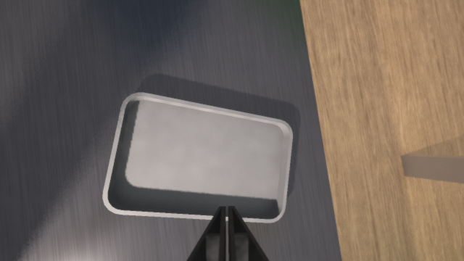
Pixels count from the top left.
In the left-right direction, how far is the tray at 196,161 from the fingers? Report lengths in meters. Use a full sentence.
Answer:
Compared with the fingertips, the tray at 196,161 sits off to the side by 0.037 meters left.
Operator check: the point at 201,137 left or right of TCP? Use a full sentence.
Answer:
In this image, the point at 201,137 sits on the gripper's left.
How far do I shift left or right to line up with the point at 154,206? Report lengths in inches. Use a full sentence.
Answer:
The left/right gap between the gripper fingers and the point at 154,206 measures 3.3 inches left.
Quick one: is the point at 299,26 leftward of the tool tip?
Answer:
no
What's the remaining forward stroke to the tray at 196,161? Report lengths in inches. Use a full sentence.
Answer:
The forward distance from the fingertips along the gripper's pointing direction to the tray at 196,161 is 5.7 inches.
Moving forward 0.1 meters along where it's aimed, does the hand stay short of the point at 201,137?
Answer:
yes
